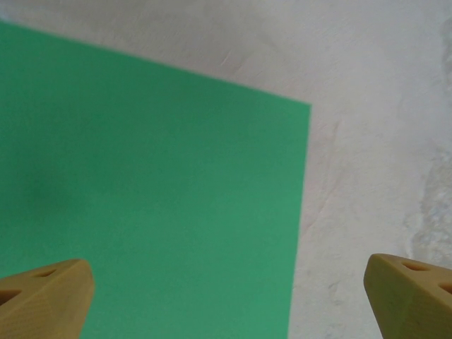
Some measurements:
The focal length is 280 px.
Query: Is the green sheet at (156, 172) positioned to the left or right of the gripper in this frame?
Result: Left
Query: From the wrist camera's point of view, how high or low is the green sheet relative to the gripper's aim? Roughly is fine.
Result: Up: 1 centimetre
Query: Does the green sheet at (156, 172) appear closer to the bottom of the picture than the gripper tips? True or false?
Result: False
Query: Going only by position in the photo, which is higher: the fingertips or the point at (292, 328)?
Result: The fingertips
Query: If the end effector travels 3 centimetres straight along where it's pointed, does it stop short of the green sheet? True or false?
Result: True
